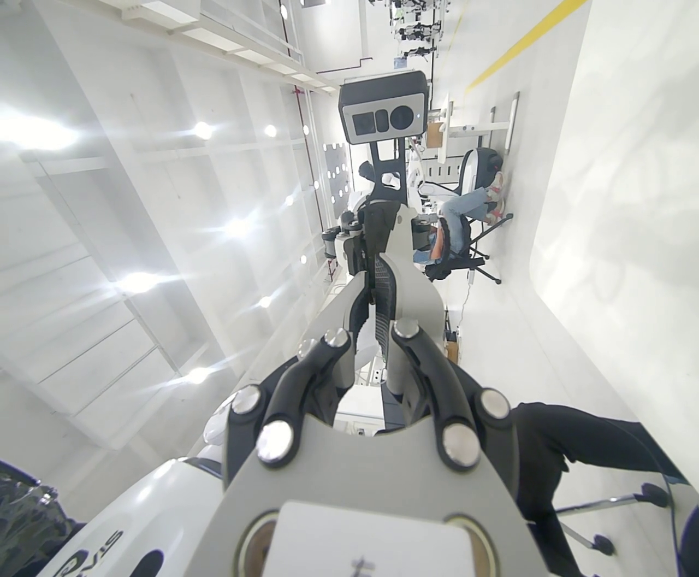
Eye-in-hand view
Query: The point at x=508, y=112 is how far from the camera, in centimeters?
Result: It's 224.5 cm away.
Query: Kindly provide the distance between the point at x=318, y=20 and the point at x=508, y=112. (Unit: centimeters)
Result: Roughly 614.1 cm.
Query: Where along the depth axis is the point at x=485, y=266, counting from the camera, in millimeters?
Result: Close to 2933 mm.
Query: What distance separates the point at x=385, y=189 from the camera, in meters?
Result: Around 0.262 m.
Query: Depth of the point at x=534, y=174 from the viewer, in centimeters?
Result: 177.1 cm or so.
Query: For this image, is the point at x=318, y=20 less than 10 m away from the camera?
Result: Yes.
